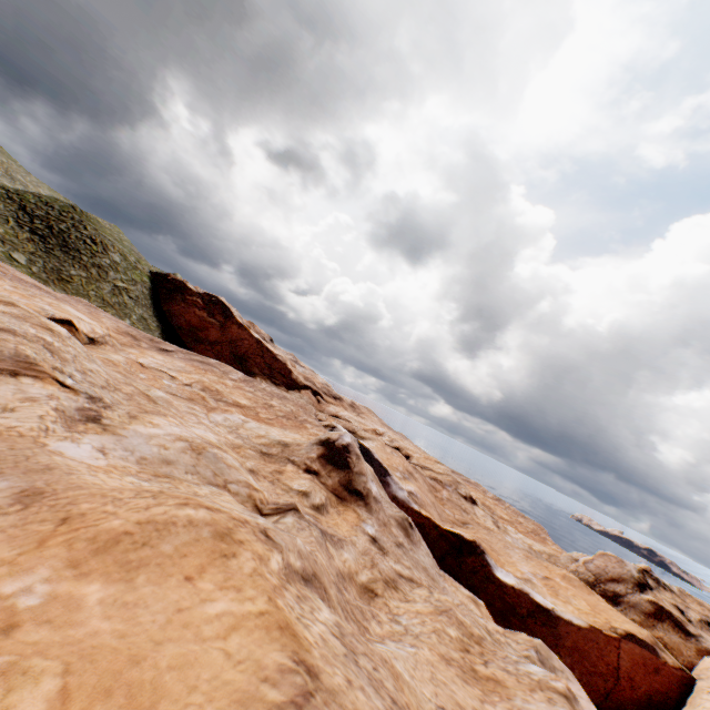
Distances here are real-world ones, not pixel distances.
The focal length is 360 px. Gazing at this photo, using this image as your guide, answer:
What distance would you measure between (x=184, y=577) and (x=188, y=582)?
6.4 inches

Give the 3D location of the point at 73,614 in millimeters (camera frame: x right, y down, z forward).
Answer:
(-3961, 3648, 5000)

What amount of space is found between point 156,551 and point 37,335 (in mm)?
11630

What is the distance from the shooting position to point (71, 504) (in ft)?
23.6

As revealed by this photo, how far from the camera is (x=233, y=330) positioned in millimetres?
46719

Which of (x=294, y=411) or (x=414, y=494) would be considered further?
(x=294, y=411)

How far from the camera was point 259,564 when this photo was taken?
24.9 ft

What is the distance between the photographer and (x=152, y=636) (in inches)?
198

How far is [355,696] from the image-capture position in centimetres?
549

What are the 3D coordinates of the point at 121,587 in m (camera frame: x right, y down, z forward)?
(-3.77, 3.76, 5.74)

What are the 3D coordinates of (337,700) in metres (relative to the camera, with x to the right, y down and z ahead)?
(-0.25, 4.93, 5.06)

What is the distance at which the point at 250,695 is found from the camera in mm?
4621

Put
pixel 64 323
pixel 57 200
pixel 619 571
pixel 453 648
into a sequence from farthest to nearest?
pixel 57 200, pixel 619 571, pixel 64 323, pixel 453 648

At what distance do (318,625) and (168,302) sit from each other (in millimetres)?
47135

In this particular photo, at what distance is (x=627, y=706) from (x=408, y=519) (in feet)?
61.4

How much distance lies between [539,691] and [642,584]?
127 feet

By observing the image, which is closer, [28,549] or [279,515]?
[28,549]

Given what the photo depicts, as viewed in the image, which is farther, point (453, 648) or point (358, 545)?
point (358, 545)

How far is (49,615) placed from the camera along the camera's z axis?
16.0 feet

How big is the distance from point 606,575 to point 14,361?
53644 millimetres

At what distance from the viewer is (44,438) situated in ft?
31.3

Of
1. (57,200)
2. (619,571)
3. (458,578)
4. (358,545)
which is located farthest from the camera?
(57,200)

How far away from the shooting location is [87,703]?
13.4ft
